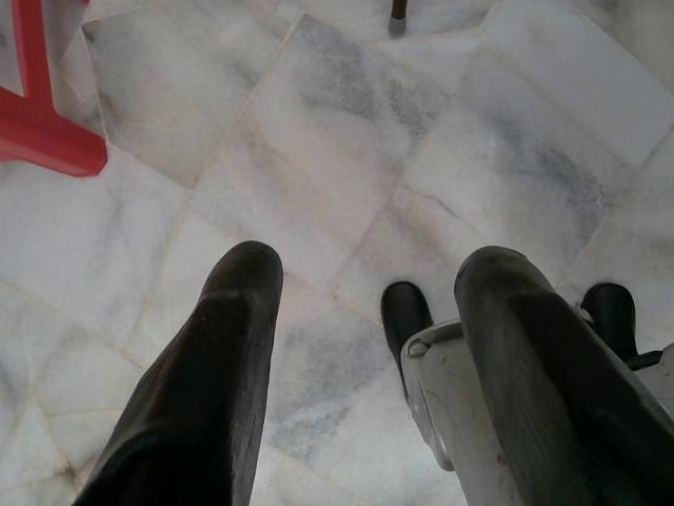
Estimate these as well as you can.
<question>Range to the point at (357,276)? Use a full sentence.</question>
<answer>The z-distance from the camera to the point at (357,276) is 25.4 inches.</answer>
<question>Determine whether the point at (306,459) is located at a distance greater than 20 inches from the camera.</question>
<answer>Yes.</answer>
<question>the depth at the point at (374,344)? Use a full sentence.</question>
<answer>The point at (374,344) lies at roughly 25.2 inches from the camera.</answer>
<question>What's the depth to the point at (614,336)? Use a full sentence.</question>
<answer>Along the camera's viewing axis, the point at (614,336) is 23.8 inches out.</answer>
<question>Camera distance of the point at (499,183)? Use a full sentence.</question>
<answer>The distance between the lens and the point at (499,183) is 24.8 inches.</answer>
